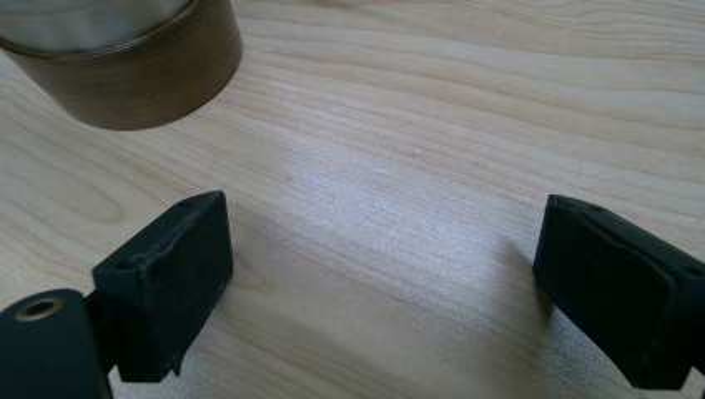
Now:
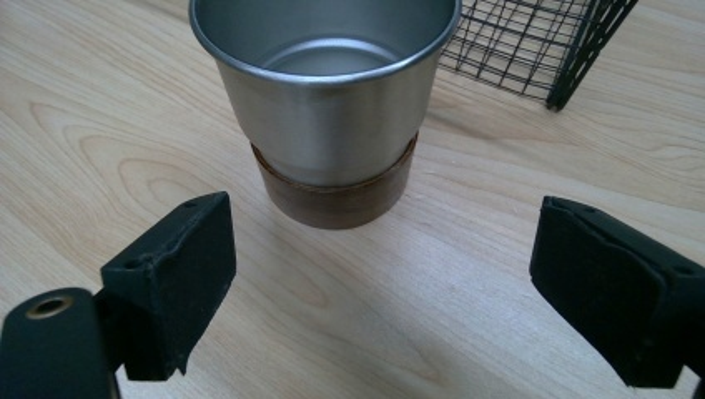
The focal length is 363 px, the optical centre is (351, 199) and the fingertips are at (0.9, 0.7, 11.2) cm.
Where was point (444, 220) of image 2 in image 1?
[283, 101]
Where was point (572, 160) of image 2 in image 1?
[445, 18]
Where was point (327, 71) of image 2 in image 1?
out of view
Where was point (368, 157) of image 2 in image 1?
out of view
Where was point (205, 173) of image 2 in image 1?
out of view
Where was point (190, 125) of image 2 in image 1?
out of view
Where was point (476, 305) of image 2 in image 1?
[317, 192]
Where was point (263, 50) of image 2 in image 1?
out of view
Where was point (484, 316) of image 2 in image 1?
[327, 204]
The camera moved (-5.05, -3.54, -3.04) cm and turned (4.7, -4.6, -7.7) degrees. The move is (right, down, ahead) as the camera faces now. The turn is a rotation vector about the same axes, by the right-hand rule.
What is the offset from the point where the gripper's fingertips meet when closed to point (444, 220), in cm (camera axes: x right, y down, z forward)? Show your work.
In image 1: (283, 101)
Lens distortion: small
Without the rotation = (283, 101) rotated by (-4.7, 4.6, 7.7) degrees = (325, 127)
Shift in x = 325 - 444 = -119 px
Pixels from centre = 325 - 351 = -26 px
Depth = (focal length · move right - pixels from centre · move ahead) / shift = (363 · (-5.05) - (-26) · (-3.04)) / (-119) = (-1833.15 - 79.04) / (-119) = -1912.19 / (-119) = 16.1 cm
Right of the camera = (x - centre x) · depth / focal length = (444 - 351) · 16.1 / 363 = 4.1 cm
Down from the camera = (y - centre y) · depth / focal length = (220 - 199) · 16.1 / 363 = 0.9 cm
Offset = (right, down, depth) - fingertips = (4.1, 0.9, 16.1) - (0.9, 0.7, 11.2) = (3.2, 0.2, 4.9) cm
Between the fingers? no
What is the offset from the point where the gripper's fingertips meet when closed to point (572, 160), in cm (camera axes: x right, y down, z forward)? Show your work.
In image 1: (445, 18)
Lens distortion: small
Without the rotation = (445, 18) rotated by (-4.7, 4.6, 7.7) degrees = (494, 65)
Shift in y = 65 - 160 = -95 px
Pixels from centre = 65 - 199 = -134 px
Depth = (focal length · move down - pixels from centre · move ahead) / shift = (363 · (-3.54) - (-134) · (-3.04)) / (-95) = (-1285.02 - 407.36) / (-95) = -1692.38 / (-95) = 17.8 cm
Right of the camera = (x - centre x) · depth / focal length = (572 - 351) · 17.8 / 363 = 10.8 cm
Down from the camera = (y - centre y) · depth / focal length = (160 - 199) · 17.8 / 363 = -1.9 cm
Offset = (right, down, depth) - fingertips = (10.8, -1.9, 17.8) - (0.9, 0.7, 11.2) = (9.9, -2.6, 6.6) cm
Between the fingers? no
